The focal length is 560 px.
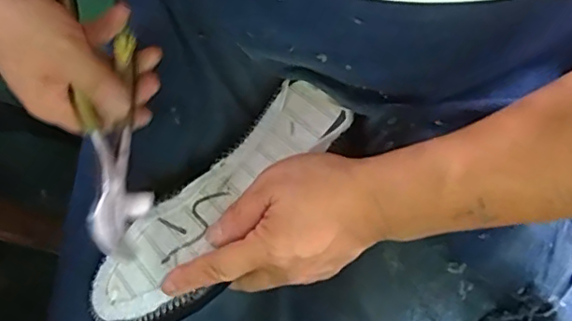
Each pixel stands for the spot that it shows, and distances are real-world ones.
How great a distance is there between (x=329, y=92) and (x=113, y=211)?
178 mm

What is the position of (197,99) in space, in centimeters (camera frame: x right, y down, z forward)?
(-7.2, -4.9, 43.4)

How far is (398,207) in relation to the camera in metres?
0.359

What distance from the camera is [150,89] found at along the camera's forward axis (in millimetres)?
397

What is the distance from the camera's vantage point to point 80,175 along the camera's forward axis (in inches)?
18.36

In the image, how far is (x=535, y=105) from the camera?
0.345 metres

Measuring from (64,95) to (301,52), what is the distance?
16.5cm

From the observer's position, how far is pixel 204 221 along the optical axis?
1.312 ft

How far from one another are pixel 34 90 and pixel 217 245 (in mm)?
161

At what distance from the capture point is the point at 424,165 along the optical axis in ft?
1.174

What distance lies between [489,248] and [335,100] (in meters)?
0.148

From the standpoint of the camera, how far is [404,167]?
0.363 metres

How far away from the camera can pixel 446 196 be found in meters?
0.350

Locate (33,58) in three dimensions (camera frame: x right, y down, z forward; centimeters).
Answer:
(-16.1, -6.5, 32.8)

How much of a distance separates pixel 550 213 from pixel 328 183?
0.126 metres

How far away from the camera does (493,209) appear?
0.353 m

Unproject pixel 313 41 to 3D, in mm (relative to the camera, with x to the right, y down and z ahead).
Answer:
(16, -78, 363)
